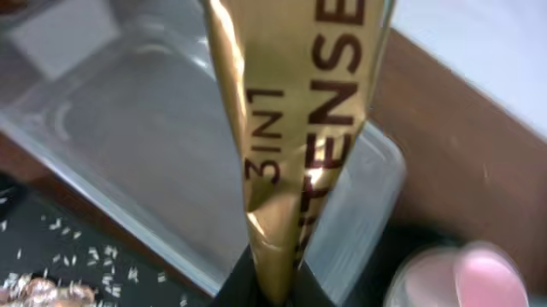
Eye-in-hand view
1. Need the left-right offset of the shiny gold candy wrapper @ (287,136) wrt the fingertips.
From here, 0.4cm right.
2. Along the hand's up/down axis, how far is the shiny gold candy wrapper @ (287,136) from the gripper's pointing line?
A correction of 5.0cm up.
